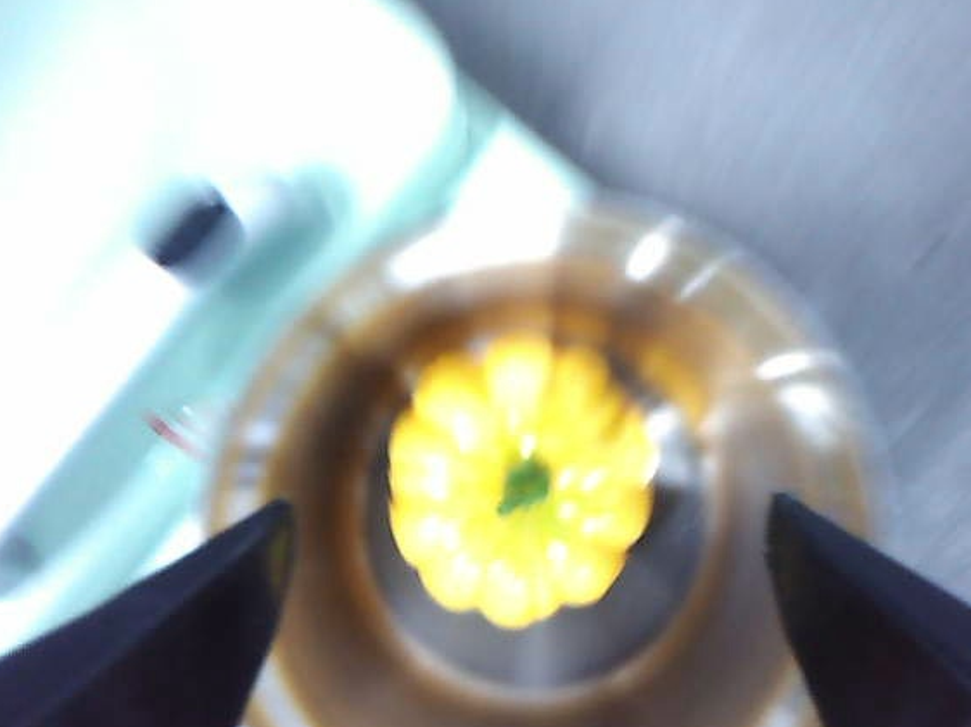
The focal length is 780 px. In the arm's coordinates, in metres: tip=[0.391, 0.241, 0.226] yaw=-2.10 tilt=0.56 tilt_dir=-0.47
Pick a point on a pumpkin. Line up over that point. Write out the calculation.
Pumpkin: pixel (519, 496)
Going straight down, the gripper lands at: (541, 508)
Offset right in the image ≈ -0.006 m
Offset up in the image ≈ 0.004 m
Image right, in the arm's axes = (cos(yaw), sin(yaw)) = (cos(-2.10), sin(-2.10)) = (-0.505, -0.863)
Image up, in the arm's axes = (-sin(yaw), cos(yaw)) = (0.863, -0.505)
Move = offset right · image right + offset up · image up = -0.006 · (-0.505, -0.863) + 0.004 · (0.863, -0.505) = (0.006, 0.003) m
Goal = tip + move = (0.391, 0.241) + (0.006, 0.003) = (0.397, 0.244) m
Length of the move = √(0.006² + 0.003²) = 0.007 m
Lined up already (within 0.02 m)? 0.007 < 0.02, so yes
